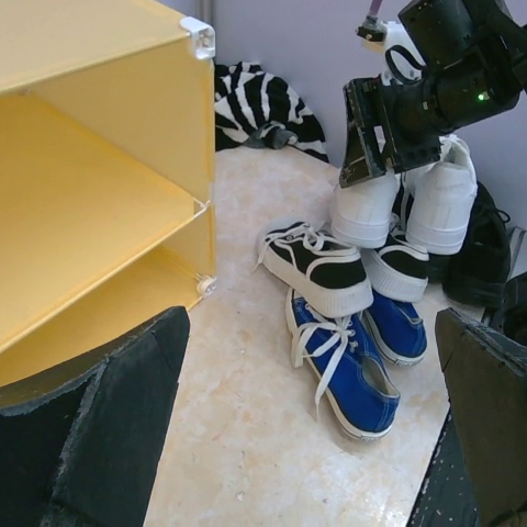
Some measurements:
Cutting away the image from the bottom up, is the blue sneaker seen at (339, 350) gone before the black-and-white shoe seen at (320, 266)?
Yes.

If the robot must leave behind whichever item appears nearer the top of the photo, which of the black-and-white shoe seen at (320, 266) or the blue sneaker seen at (339, 350) does it take?
The blue sneaker.

